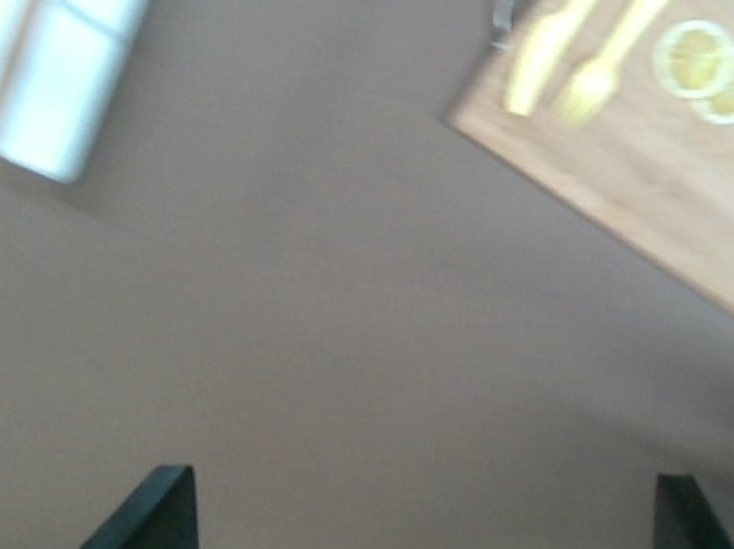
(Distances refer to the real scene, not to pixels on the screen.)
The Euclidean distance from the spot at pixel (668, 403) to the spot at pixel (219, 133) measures 42.5 cm.
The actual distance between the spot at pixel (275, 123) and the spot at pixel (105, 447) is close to 27.9 cm.
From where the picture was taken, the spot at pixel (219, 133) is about 57.0 cm away.
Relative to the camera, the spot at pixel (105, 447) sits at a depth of 62.7 cm.
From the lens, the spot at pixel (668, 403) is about 64.2 cm away.
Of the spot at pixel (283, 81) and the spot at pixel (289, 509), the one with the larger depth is the spot at pixel (289, 509).
